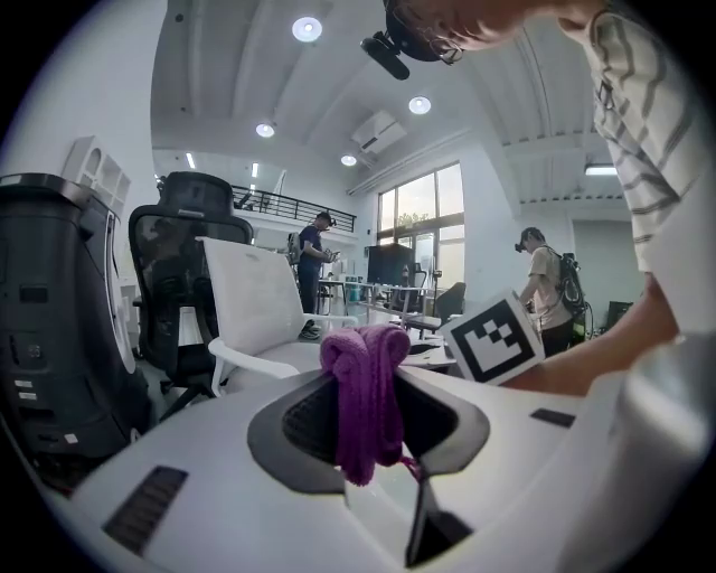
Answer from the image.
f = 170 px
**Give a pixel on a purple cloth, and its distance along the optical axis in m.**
(x=364, y=381), 0.078 metres

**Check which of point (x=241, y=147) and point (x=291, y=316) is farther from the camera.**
point (x=241, y=147)

